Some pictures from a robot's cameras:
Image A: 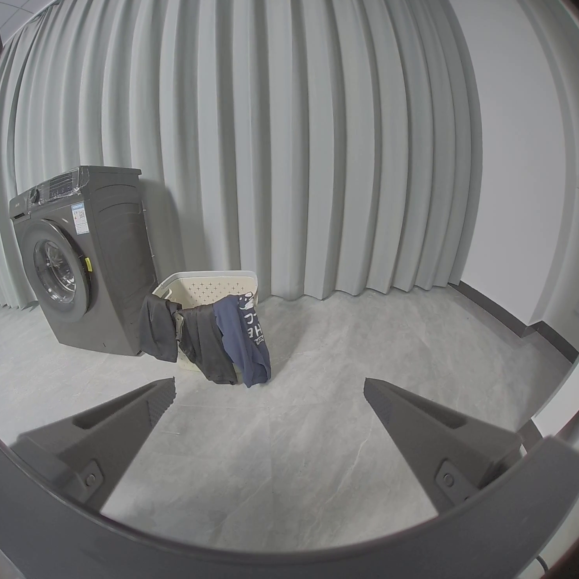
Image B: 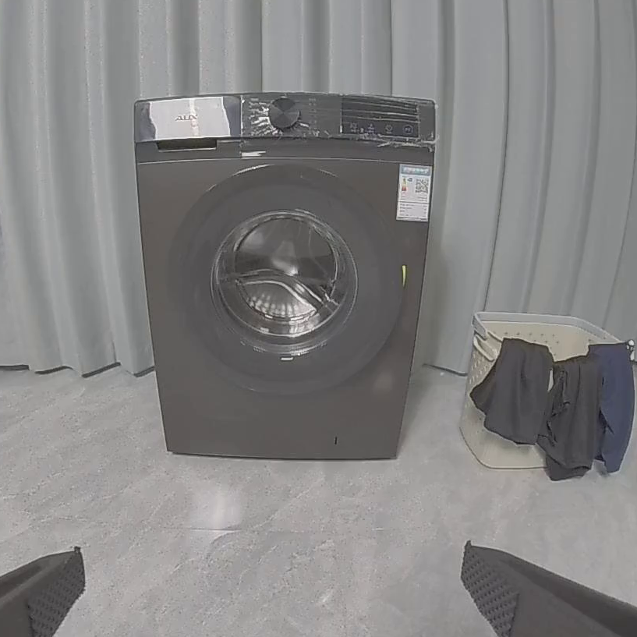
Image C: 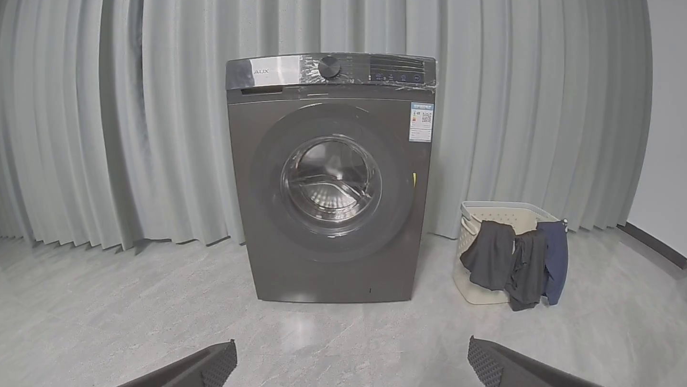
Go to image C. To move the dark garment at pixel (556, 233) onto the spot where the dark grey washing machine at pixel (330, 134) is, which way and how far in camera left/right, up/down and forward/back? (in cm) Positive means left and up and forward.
[+77.5, +27.7, -6.9]

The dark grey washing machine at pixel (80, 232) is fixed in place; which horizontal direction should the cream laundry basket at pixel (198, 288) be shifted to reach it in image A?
left

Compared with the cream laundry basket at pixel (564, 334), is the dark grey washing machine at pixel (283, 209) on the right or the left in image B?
left

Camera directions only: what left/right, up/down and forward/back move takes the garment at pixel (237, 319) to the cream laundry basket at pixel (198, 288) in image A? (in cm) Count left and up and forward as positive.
[+21.2, +7.7, +28.3]

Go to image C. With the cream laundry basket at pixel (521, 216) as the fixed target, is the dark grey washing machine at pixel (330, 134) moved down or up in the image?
down

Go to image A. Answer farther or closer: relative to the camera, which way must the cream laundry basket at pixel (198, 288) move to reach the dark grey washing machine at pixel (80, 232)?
closer

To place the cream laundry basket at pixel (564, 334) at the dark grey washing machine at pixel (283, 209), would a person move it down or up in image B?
up

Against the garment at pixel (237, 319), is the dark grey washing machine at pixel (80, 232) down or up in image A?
up

